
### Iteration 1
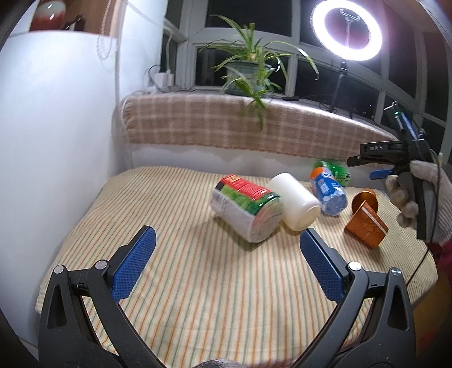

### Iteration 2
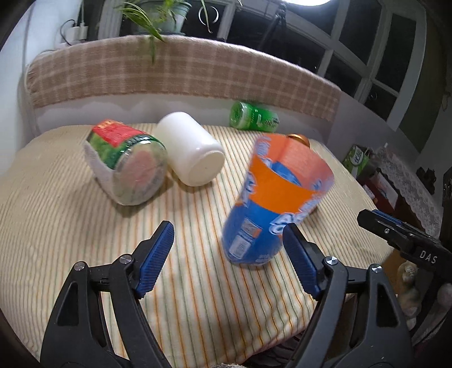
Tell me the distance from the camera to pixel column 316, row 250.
Estimated at 80 mm.
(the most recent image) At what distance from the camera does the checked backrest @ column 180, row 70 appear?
The camera is 306 mm from the checked backrest @ column 180, row 70.
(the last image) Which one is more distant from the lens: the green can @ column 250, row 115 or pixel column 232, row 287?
That would be the green can @ column 250, row 115.
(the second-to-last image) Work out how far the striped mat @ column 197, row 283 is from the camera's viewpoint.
193 mm, roughly.
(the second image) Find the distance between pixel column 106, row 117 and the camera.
317 mm or so.
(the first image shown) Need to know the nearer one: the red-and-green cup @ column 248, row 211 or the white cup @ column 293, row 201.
It looks like the red-and-green cup is nearer.
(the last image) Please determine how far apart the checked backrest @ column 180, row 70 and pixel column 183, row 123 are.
That's roughly 179 mm.
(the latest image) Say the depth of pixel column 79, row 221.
About 147 mm.
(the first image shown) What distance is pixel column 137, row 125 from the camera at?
Maybe 424 mm.
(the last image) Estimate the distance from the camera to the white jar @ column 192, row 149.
195 mm, roughly.
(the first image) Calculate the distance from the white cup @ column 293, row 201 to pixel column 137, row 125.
That's roughly 433 mm.
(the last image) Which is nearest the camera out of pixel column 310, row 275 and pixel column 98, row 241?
Should be pixel column 310, row 275.
